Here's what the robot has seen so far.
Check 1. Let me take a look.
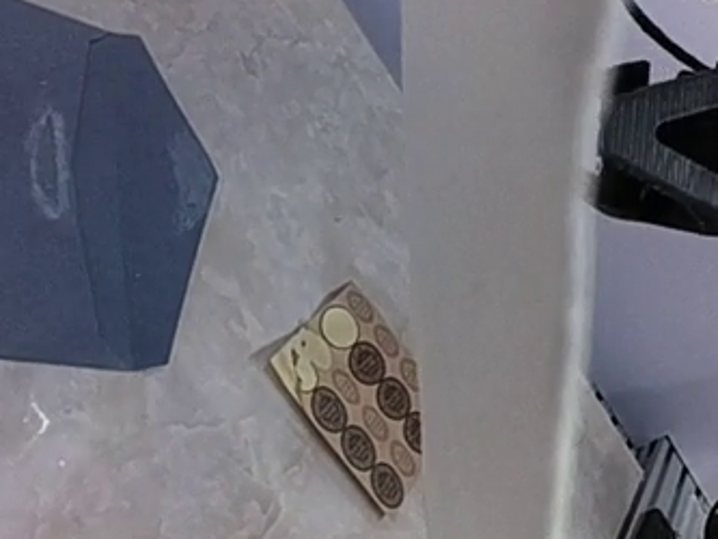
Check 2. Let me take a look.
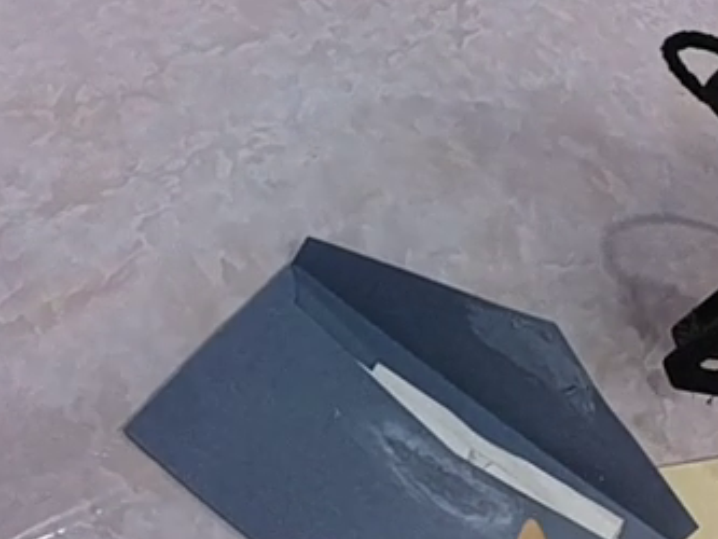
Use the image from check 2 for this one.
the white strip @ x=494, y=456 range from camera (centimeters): 31.9
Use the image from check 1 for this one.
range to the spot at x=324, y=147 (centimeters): 55.5
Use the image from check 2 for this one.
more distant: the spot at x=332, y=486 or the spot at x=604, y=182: spot at x=604, y=182
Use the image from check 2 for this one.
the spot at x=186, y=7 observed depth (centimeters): 43.5
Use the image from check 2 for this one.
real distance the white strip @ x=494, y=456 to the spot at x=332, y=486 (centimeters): 7.3
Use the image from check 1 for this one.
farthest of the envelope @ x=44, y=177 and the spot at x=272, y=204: spot at x=272, y=204
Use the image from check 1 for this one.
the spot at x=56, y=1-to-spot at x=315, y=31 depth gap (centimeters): 19.3
